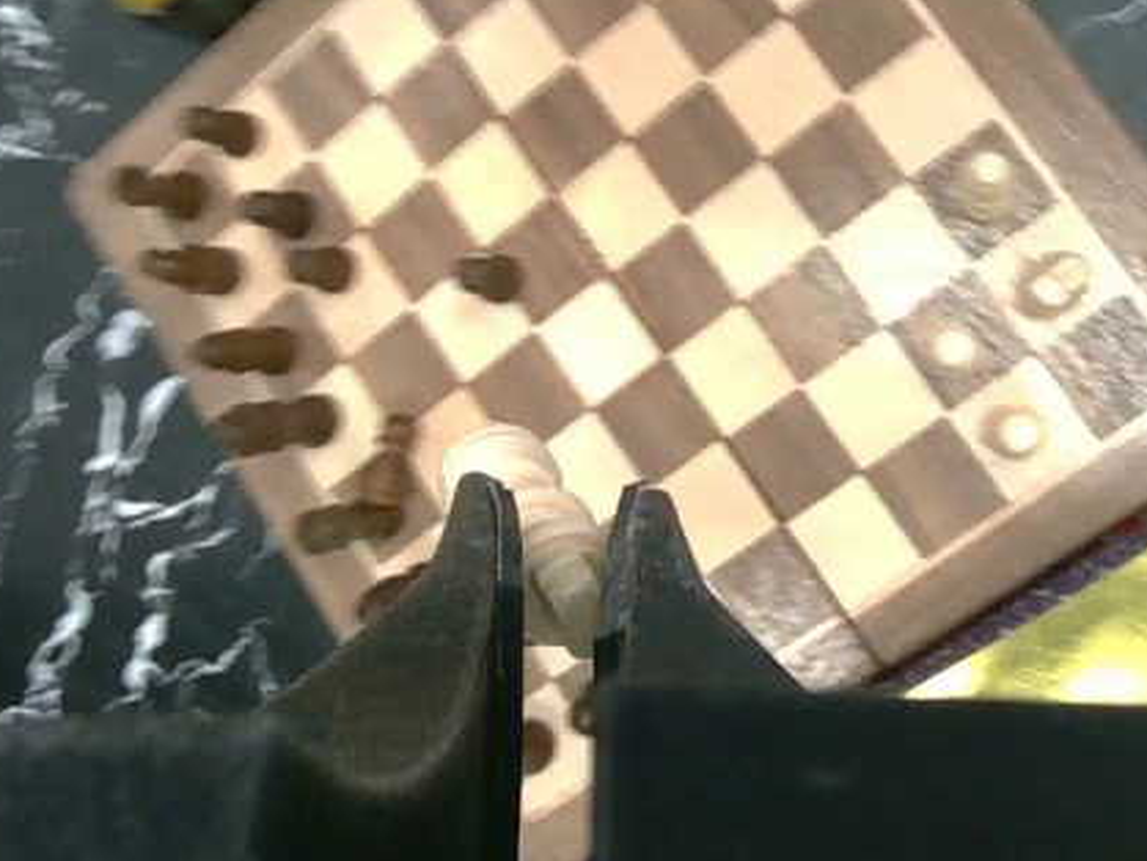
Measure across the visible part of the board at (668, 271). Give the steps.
Actual size ≈ 26.4 cm
Endpoints: (292, 560), (1019, 3)
Size in pixels = sqrt((1019 - 292)^2 + (560 - 3)^2) = 916 px
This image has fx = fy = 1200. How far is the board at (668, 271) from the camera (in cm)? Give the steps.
Depth = focal length * actual size / size in pixels = 1200 * 26.4 / 916 = 34.6 cm
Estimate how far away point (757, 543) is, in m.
0.356
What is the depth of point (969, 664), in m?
0.343
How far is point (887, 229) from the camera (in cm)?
34.7
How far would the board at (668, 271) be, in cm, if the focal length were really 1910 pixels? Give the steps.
Depth = focal length * actual size / size in pixels = 1910 * 26.4 / 916 = 55.0 cm
